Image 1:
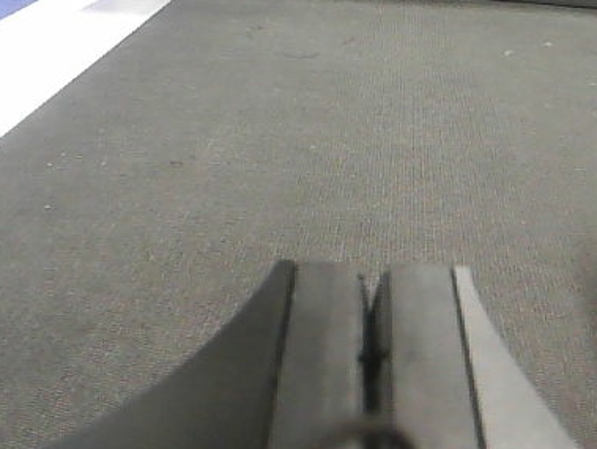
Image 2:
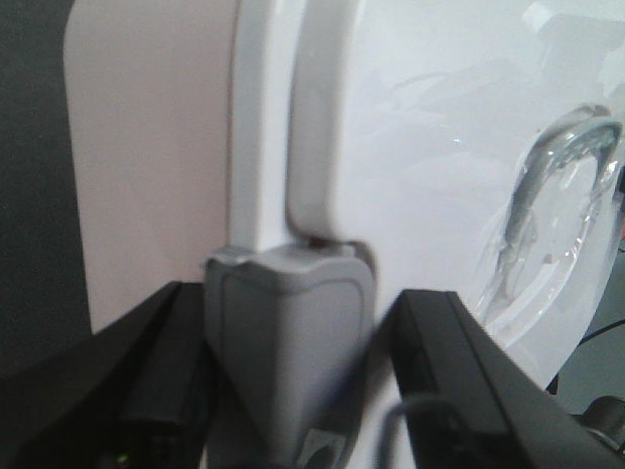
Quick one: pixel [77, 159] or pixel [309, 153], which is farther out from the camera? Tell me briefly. Pixel [77, 159], it's more distant.
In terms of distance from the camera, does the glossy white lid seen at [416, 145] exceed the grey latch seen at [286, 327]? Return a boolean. true
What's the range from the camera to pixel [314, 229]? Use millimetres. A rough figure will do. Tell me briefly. About 90 millimetres.
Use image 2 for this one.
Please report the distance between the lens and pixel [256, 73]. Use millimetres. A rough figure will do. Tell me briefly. 78 millimetres.
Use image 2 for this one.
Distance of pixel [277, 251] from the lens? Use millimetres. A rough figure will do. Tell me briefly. I'd say 88 millimetres.
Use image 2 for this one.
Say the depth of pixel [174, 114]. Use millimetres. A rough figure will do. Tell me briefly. I'd estimate 92 millimetres.
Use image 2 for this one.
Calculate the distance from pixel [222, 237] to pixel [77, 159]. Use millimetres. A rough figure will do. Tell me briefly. 52 millimetres
